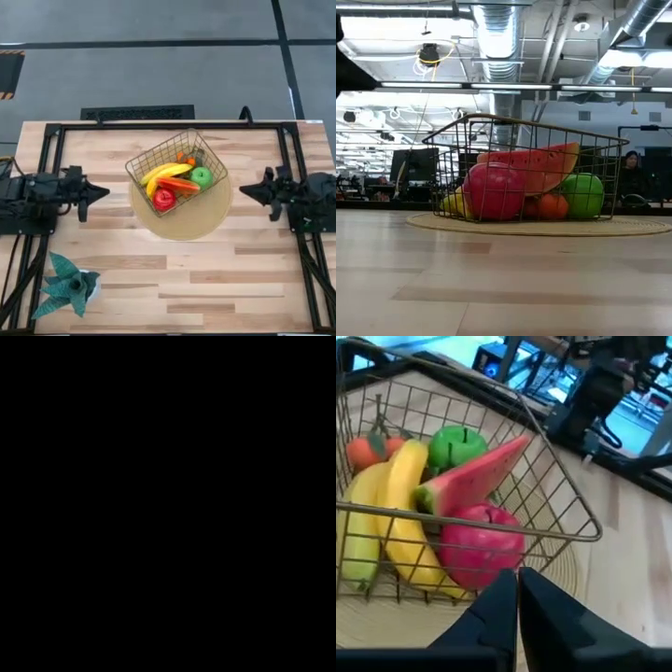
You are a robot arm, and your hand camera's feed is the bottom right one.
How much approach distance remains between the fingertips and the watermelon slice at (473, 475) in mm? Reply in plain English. The watermelon slice at (473, 475) is 218 millimeters ahead.
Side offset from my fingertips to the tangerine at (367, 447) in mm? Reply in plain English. Approximately 142 millimeters left.
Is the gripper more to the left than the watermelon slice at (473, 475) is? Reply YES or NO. NO
